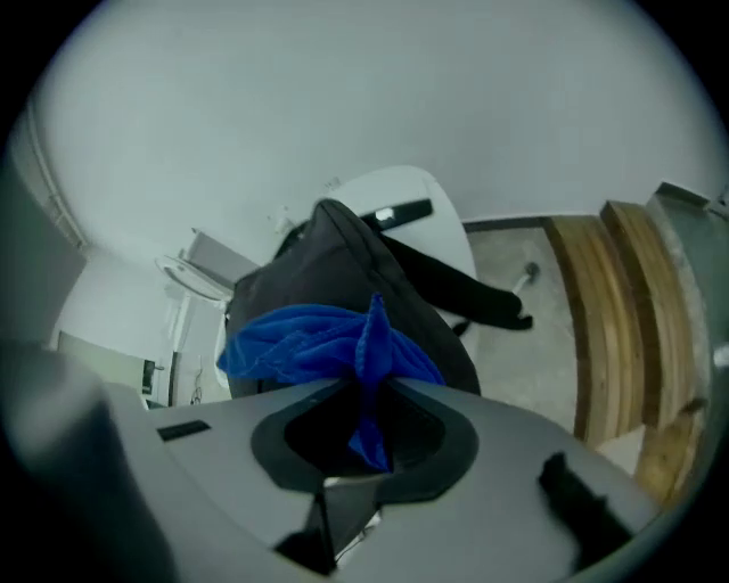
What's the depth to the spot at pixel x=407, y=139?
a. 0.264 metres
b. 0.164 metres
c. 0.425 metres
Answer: c.
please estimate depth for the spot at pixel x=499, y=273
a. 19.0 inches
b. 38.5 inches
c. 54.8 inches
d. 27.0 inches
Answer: d.
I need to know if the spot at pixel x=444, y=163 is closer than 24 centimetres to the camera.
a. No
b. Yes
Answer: a.
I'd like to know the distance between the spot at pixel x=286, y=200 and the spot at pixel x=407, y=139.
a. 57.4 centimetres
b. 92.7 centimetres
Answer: a.
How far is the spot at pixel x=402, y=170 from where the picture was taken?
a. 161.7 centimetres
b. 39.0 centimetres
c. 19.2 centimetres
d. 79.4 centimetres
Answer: b.
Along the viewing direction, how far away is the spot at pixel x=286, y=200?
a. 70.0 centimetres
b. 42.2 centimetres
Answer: a.
